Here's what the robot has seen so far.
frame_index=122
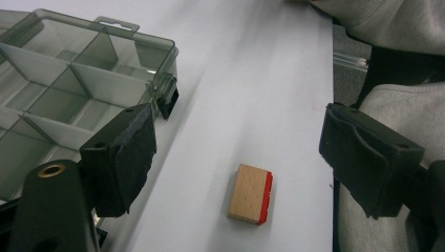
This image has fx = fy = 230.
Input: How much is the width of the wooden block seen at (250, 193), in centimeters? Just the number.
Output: 2.5
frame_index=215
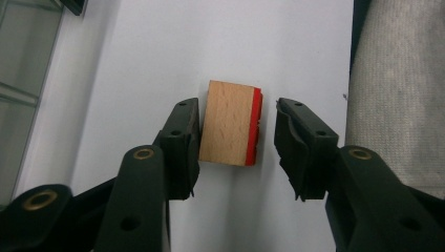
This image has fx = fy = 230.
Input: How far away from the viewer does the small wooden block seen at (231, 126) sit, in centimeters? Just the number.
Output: 10.0
